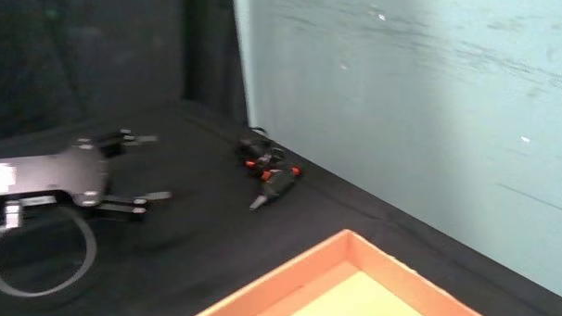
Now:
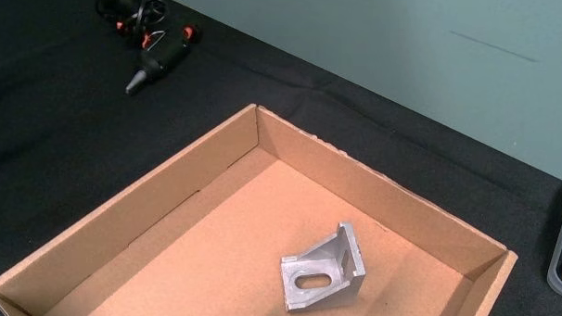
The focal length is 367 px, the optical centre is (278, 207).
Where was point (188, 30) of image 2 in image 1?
[295, 169]
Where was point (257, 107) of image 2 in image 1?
[350, 231]
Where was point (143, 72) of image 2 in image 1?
[264, 197]
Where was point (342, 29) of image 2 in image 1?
[406, 171]
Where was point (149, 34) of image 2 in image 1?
[268, 171]
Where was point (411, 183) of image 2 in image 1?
[464, 300]
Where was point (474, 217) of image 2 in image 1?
out of view
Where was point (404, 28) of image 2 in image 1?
[459, 176]
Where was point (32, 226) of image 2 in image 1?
[187, 295]
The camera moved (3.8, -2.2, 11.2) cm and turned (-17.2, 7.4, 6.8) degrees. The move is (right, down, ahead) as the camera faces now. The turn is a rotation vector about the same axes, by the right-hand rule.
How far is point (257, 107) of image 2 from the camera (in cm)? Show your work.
Match in image 1: (350, 231)
Lens distortion: small
Without the rotation = (350, 231) rotated by (17.2, -7.4, -6.8) degrees = (299, 114)
Parallax in x = 299 - 257 = 42 px
Pixels from centre = 299 - 278 = 21 px
Depth = (focal length * move right - pixels from centre * move ahead) / parallax = (367 * 3.8 - 21 * 11.2) / 42 = (1394.6 - 235.2) / 42 = 1159.4 / 42 = 27.6 cm
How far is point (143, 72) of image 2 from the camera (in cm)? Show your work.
Match in image 1: (264, 197)
Lens distortion: small
Without the rotation = (264, 197) rotated by (17.2, -7.4, -6.8) degrees = (206, 86)
Parallax in x = 206 - 143 = 63 px
Pixels from centre = 206 - 278 = -72 px
Depth = (focal length * move right - pixels from centre * move ahead) / parallax = (367 * 3.8 - (-72) * 11.2) / 63 = (1394.6 - (-806.4)) / 63 = 2201 / 63 = 34.9 cm
